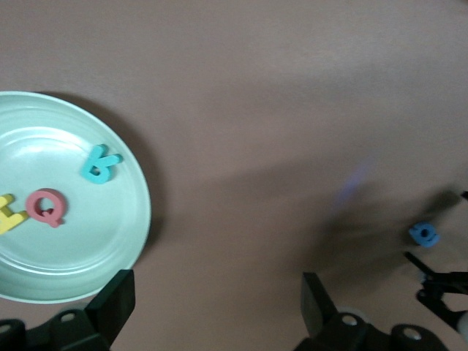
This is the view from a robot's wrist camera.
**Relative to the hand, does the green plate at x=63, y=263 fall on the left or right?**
left

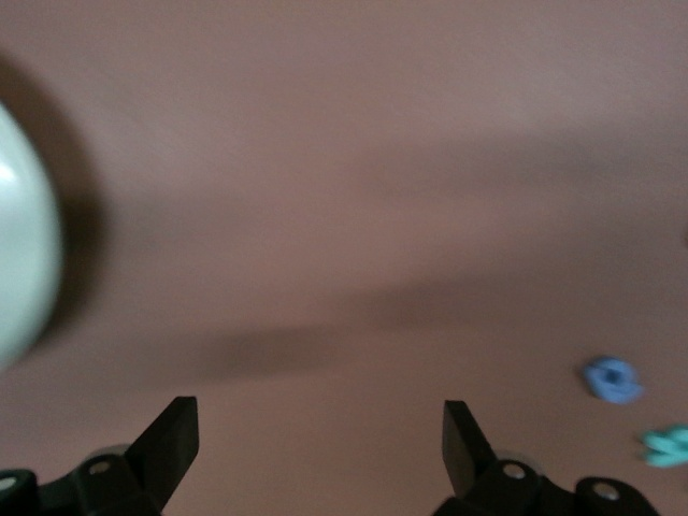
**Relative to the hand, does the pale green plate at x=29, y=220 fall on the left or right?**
left

